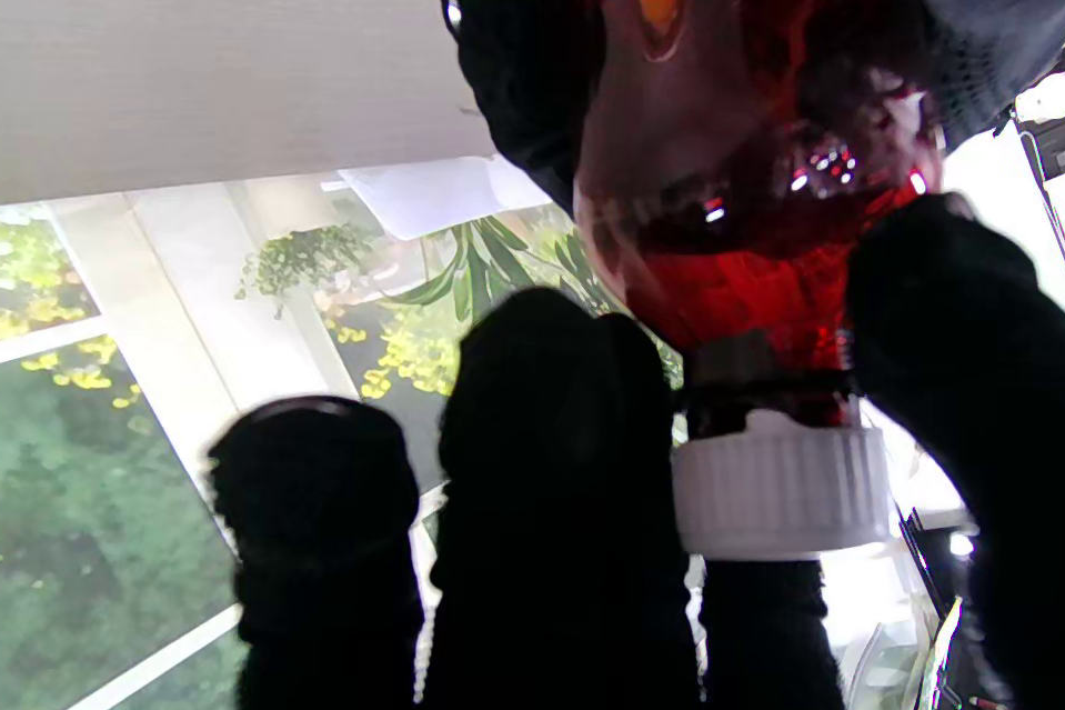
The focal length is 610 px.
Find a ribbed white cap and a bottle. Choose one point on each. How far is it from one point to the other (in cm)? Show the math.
Ribbed white cap: at (780, 485), depth ≈ 8.1 cm
Bottle: at (761, 137), depth ≈ 8.3 cm
Offset in the image plane ≈ 4.7 cm
Depth offset = 8.3 − 8.1 = 0.2 cm
Total distance = √(offset in the image plane² + depth offset²) = √(4.7² + 0.2²) = 4.7 cm
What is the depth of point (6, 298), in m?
0.36
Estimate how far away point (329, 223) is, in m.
0.52
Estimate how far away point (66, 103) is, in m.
0.30
